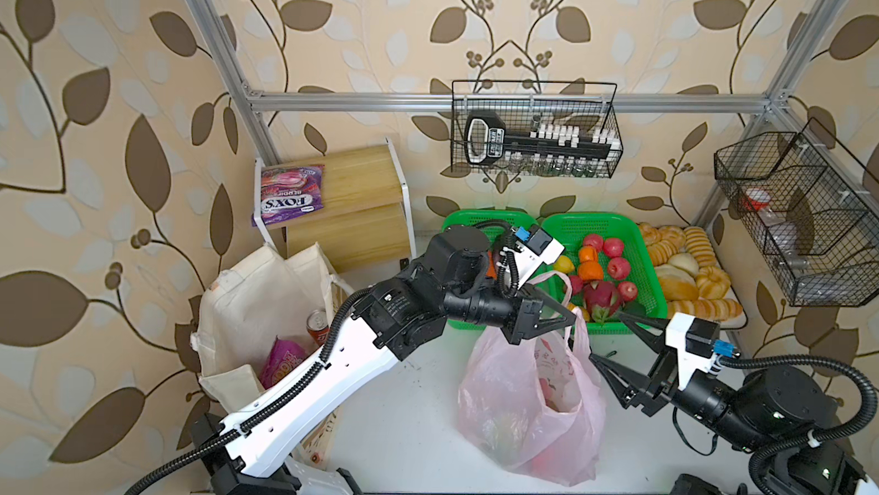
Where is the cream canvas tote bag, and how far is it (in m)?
(263, 302), 0.816 m
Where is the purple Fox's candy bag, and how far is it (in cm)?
(287, 191), 81.4 cm
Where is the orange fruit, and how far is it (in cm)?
(588, 255), 111.4 cm
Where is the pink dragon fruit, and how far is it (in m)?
(601, 298), 0.964 m
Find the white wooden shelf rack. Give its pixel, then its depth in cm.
(364, 221), 103.8 cm
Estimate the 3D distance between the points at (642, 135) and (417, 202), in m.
0.620
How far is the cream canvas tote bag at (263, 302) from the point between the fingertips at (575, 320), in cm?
61.6
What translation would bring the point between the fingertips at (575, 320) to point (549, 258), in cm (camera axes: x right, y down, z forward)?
-4.4, -8.4, -4.4
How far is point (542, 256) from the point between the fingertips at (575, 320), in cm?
11.1
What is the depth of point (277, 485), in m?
0.436
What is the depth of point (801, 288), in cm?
65.9
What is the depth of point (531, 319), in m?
0.499
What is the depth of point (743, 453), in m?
0.465
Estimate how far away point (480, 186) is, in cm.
112.8
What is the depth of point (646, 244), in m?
1.122
